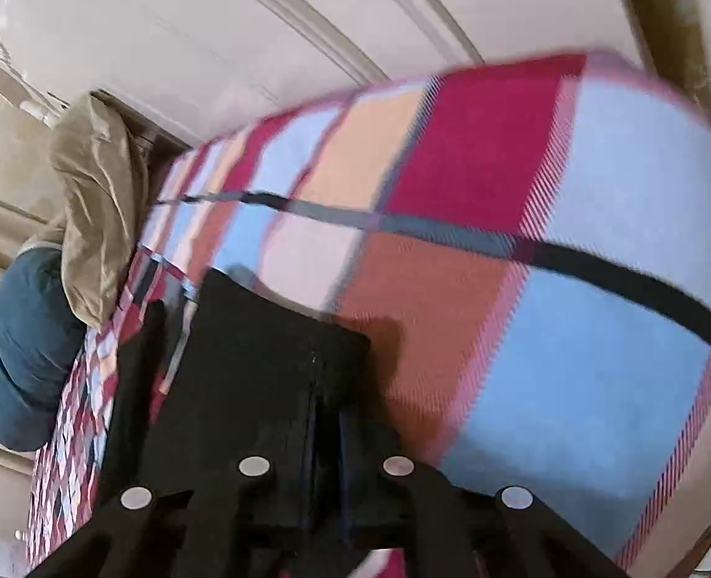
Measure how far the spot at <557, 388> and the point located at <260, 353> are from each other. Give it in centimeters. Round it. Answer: 11cm
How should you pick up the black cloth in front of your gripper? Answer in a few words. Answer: Pinch a raised fold and lift.
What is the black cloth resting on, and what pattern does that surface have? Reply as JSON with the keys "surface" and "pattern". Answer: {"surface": "fabric cover", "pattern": "multicoloured checks"}
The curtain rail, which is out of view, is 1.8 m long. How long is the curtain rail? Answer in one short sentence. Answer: The curtain rail is 1.8 m long.
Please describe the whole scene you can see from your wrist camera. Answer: A black piece of cloth lies in front of the gripper on a checked cover in blue, red, orange and pink. Further back on the left are a beige cloth and a rounded dark blue item that looks like a pillow. A pale panelled surface runs along the top of the view.
